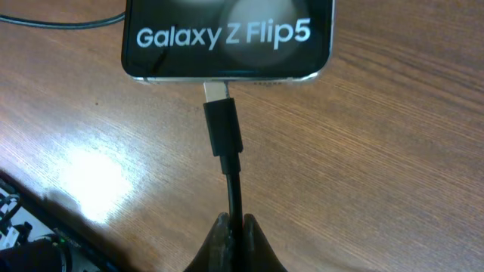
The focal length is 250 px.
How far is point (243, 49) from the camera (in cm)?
7.9
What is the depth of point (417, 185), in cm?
23.2
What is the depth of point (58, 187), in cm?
34.5
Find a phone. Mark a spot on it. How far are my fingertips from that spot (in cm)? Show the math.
Where the fingertips would meet: pixel (239, 225), depth: about 9.5 cm
Phone: pixel (195, 40), depth: about 8.2 cm
Forward = object depth - fingertip depth = 8.2 - 9.5 = -1.3 cm
Right of the fingertips: about -1.5 cm
Down from the fingertips: about -6.7 cm
Straight-line distance = sqrt(forward^2 + right^2 + down^2) = sqrt((-1.3)^2 + (-1.5)^2 + (-6.7)^2) = 7.0 cm
